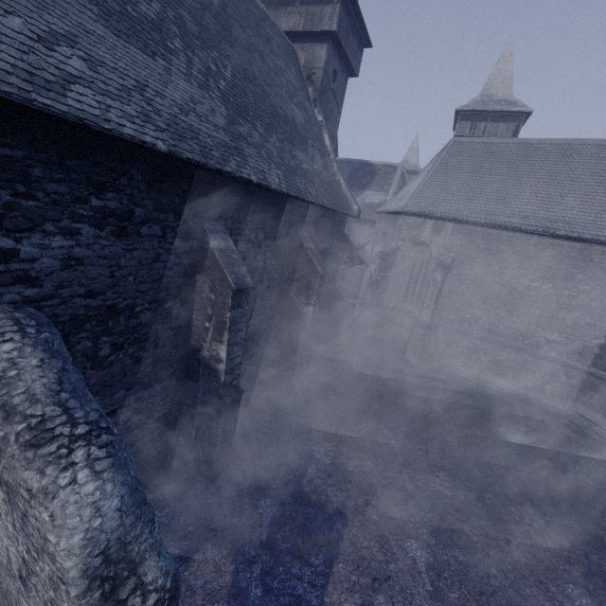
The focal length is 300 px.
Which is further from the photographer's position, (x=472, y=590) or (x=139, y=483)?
(x=472, y=590)

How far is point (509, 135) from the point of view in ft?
64.8

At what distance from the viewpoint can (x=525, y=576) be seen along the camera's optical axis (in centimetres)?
643

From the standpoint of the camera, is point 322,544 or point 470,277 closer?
point 322,544

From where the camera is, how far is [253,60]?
8.92 meters

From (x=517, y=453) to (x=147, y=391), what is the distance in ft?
39.2

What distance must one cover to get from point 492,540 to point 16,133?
11.3 m

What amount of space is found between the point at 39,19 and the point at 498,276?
53.8ft

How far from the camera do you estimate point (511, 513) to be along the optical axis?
26.1 ft

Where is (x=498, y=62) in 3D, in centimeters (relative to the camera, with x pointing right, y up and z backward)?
(1319, 1625, -2044)

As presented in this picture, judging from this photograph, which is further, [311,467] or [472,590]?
[311,467]

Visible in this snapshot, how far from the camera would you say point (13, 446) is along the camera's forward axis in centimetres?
281

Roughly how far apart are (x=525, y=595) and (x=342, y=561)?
3.73 metres

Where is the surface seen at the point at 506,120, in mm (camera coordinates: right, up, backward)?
(13239, 11881, -19750)

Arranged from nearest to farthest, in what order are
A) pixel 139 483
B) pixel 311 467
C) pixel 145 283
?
pixel 139 483, pixel 145 283, pixel 311 467

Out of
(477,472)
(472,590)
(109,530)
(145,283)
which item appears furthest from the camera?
(477,472)

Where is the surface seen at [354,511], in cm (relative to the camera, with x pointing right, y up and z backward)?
(122, -493, -716)

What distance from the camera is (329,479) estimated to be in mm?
7926

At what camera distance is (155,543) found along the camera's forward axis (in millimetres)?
3166

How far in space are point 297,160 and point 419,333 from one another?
403 inches

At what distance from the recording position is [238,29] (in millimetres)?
8531

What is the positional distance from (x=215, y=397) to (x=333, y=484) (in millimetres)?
3930

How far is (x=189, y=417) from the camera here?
23.4ft
